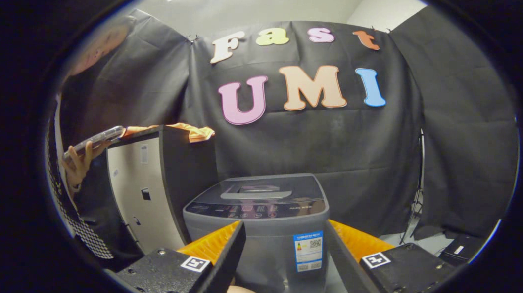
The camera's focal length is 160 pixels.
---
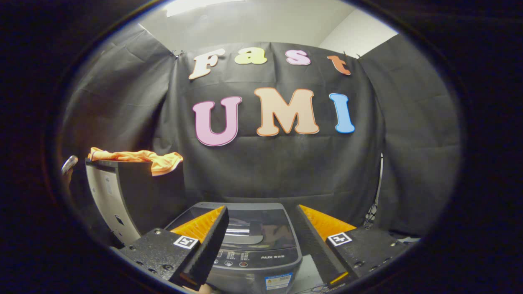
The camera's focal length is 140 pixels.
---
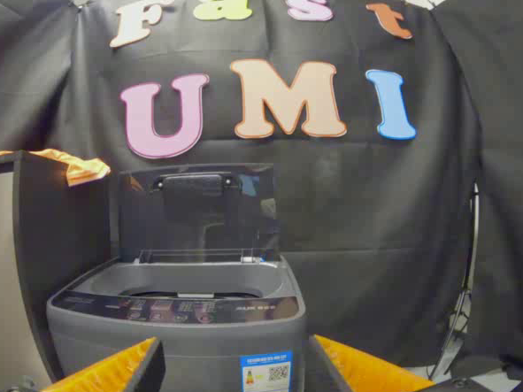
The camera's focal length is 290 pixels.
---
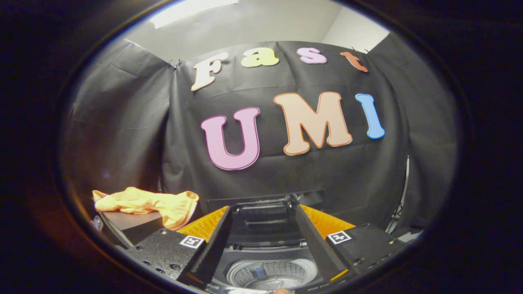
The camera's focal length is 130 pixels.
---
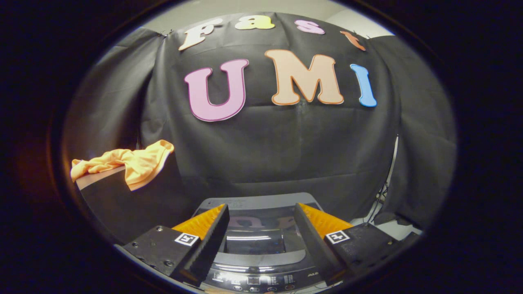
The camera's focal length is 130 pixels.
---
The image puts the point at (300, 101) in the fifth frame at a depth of 56.0 cm.
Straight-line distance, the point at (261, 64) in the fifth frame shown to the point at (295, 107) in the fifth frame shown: 30.2 cm.
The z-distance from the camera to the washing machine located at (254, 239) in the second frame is 32.0 cm.
